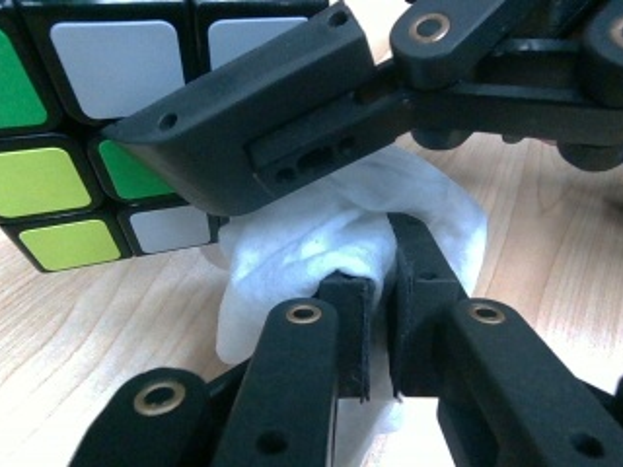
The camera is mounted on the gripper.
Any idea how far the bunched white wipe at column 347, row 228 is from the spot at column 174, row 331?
8.1 centimetres
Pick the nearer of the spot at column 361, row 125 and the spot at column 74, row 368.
the spot at column 361, row 125
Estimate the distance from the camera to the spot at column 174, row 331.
14.2 centimetres
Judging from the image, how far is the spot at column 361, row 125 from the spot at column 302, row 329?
4.0 centimetres
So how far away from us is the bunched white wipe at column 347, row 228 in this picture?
9.1 centimetres
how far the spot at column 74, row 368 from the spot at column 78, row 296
2.5 centimetres
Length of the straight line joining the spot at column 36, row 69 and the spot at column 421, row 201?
8.2 centimetres
